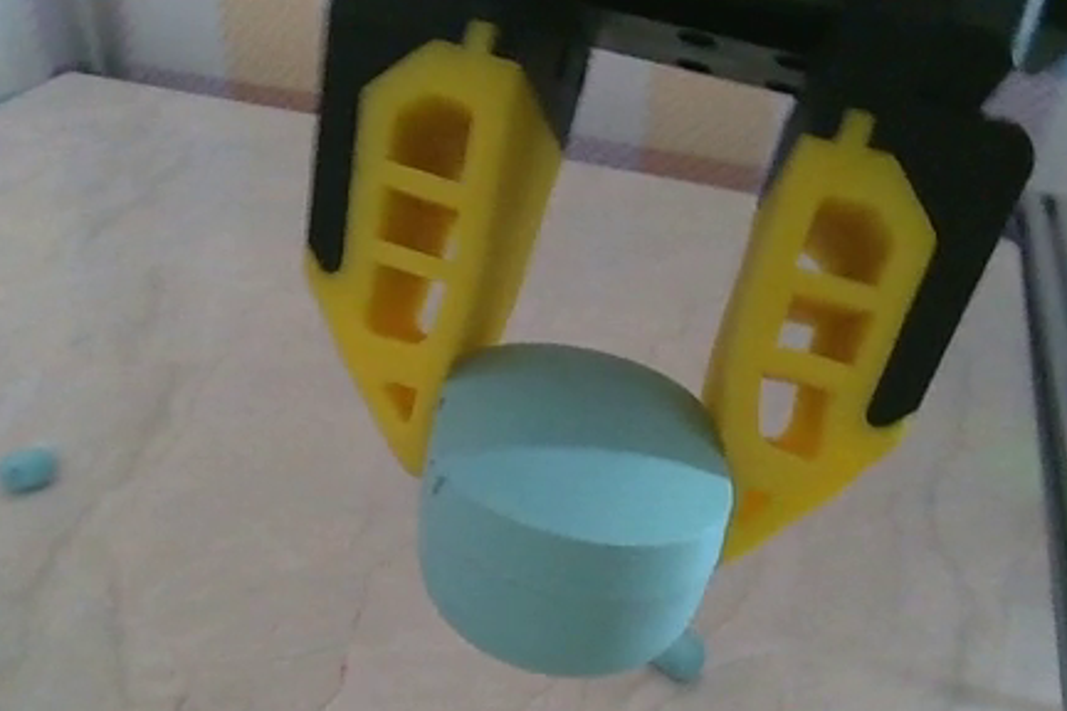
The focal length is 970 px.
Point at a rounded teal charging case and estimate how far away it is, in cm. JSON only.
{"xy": [576, 514], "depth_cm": 11.2}
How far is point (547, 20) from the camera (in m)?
0.127
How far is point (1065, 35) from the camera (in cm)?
12.6
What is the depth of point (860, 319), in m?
0.123
